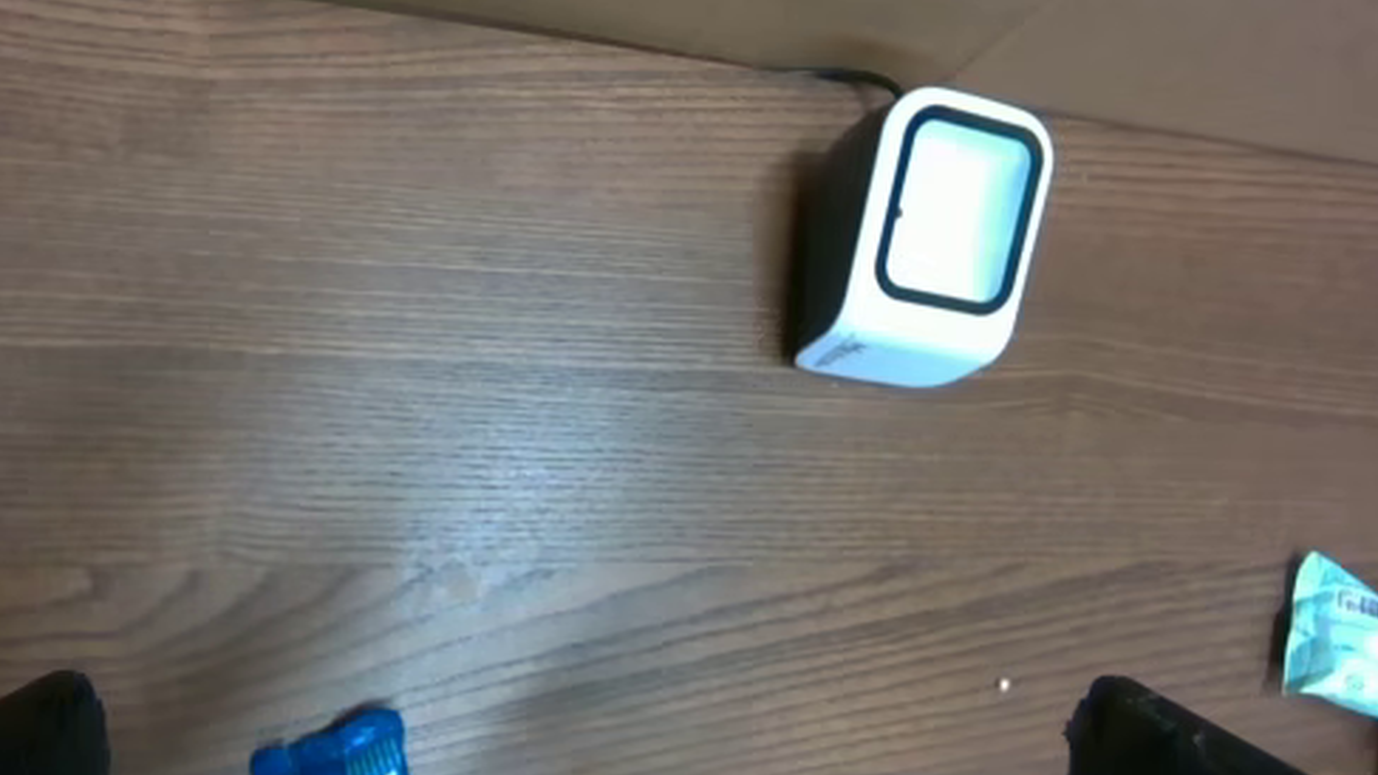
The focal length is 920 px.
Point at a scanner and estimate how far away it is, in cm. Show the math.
Location: (926, 239)
Endpoints: (880, 384), (948, 89)
Span in pixels = √((948 − 880)² + (384 − 89)²) = 303 px
Physical span ≈ 13.9 cm
Depth = focal length × physical span / span in pixels = 920 × 13.9 / 303 = 42.2 cm
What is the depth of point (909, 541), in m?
0.463
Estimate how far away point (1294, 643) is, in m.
0.500
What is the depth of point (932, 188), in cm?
40.1
